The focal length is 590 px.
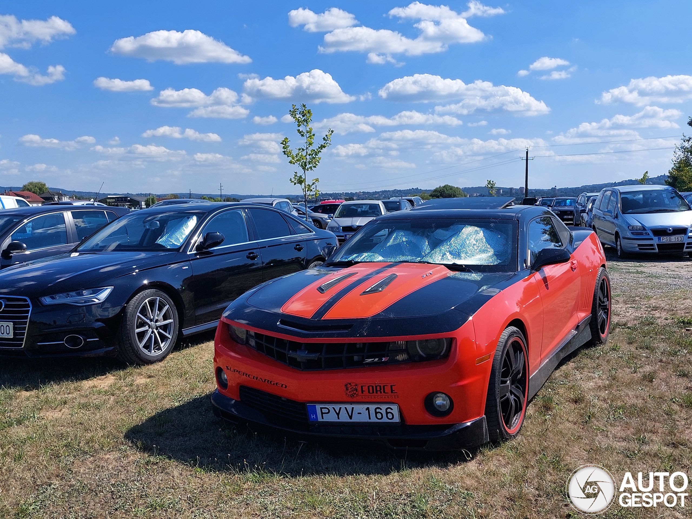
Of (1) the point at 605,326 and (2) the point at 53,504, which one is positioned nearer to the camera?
(2) the point at 53,504

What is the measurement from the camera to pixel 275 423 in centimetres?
343

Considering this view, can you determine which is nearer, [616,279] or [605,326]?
[605,326]

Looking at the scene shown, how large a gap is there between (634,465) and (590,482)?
1.14 ft

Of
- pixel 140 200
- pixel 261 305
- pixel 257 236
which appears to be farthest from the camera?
pixel 140 200

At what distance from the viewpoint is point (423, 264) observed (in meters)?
4.26

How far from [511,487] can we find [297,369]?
4.13 ft

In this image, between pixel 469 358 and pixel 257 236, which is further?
pixel 257 236

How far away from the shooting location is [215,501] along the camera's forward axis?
296 cm

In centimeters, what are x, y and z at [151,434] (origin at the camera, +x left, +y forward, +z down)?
(127, 387, 114)

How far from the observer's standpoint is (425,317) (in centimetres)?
321

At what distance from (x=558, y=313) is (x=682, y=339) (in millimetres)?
2008

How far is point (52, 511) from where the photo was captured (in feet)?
9.57

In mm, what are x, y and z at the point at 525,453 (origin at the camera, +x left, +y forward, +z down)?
(-1006, 3336, 1088)

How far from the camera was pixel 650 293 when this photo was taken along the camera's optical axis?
333 inches

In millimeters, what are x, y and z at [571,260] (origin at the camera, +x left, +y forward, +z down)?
(-1912, 5027, 10)

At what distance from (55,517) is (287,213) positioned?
17.5 feet

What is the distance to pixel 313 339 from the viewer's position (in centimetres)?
325

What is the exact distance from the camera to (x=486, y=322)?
10.7 ft

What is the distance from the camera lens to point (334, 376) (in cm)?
319

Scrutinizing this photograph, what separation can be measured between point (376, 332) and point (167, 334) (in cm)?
325

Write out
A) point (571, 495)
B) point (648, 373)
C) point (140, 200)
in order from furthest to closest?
point (140, 200) > point (648, 373) > point (571, 495)

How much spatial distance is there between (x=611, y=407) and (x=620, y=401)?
0.17m
